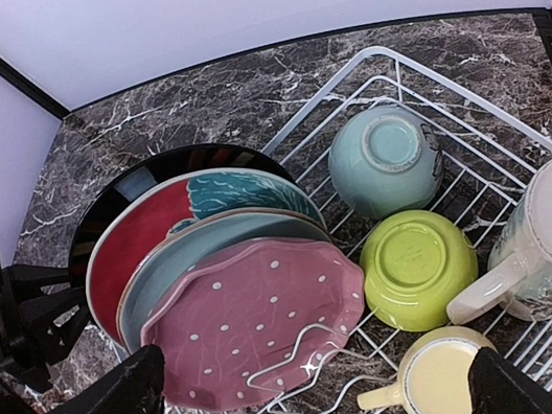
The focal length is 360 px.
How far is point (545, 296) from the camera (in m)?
0.194
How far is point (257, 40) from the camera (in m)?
0.596
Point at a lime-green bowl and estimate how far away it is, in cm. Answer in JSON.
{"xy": [417, 257], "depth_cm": 27.9}
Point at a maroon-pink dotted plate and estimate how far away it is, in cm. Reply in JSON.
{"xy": [229, 321], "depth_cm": 24.6}
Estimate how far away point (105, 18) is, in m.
0.546
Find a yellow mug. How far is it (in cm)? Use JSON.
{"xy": [432, 389], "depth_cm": 18.4}
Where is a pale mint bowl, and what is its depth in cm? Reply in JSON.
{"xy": [385, 158], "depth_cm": 30.7}
